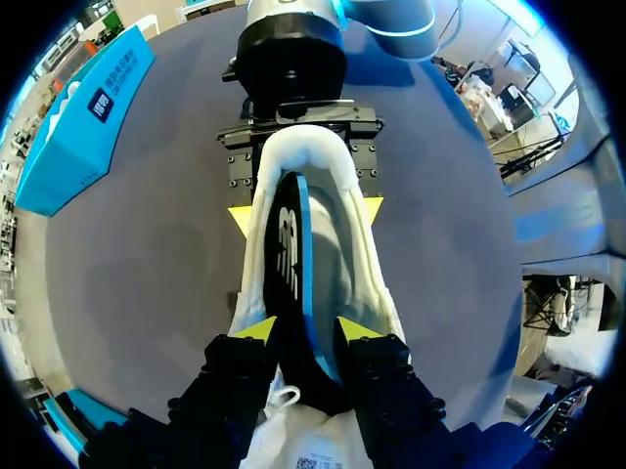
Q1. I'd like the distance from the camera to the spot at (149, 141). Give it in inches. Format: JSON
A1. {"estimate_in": 8.1}

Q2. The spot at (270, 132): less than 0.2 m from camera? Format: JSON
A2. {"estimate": true}

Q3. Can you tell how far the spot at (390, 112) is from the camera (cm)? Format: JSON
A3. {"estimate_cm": 23.0}

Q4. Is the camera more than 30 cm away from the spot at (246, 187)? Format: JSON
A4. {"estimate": false}

